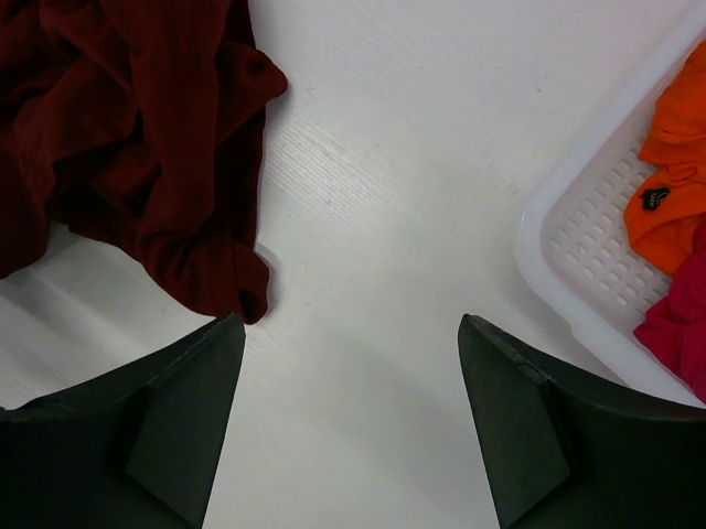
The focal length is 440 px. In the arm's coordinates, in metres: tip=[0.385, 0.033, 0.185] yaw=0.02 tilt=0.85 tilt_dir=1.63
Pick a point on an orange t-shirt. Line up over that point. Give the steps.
Orange t-shirt: at (673, 165)
Where the gripper would land: (364, 288)
Gap right in the picture ≈ 0.211 m
Gap up in the picture ≈ 0.084 m
Picture right, in the arm's axes = (cos(yaw), sin(yaw)) = (cos(0.02), sin(0.02)) = (1.000, 0.020)
Picture up, in the arm's axes = (-sin(yaw), cos(yaw)) = (-0.020, 1.000)
Move = gap right · picture right + gap up · picture up = 0.211 · (1.000, 0.020) + 0.084 · (-0.020, 1.000) = (0.209, 0.088) m
Goal = tip + move = (0.385, 0.033) + (0.209, 0.088) = (0.594, 0.121) m
Distance to move = √(0.209² + 0.088²) = 0.227 m
Lined up to begin with (within 0.02 m)? 0.227 ≥ 0.02, so no
